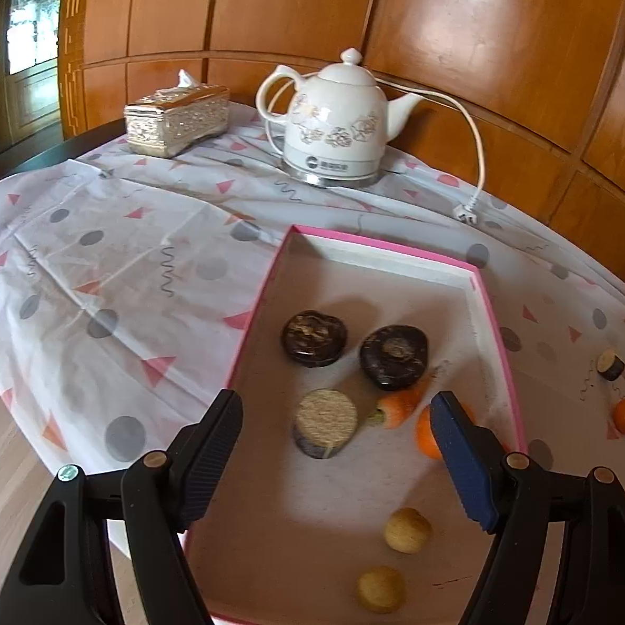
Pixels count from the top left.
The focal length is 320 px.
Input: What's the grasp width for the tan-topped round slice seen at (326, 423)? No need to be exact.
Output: 3 cm
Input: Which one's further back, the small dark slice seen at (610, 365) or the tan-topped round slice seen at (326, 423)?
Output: The small dark slice
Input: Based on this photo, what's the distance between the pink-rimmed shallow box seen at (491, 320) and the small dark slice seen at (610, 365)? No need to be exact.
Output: 19 cm
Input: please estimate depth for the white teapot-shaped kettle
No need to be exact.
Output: 36 cm
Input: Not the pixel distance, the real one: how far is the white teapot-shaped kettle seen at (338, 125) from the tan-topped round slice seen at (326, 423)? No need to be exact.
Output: 35 cm
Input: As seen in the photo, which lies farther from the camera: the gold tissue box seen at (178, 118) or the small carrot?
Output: The gold tissue box
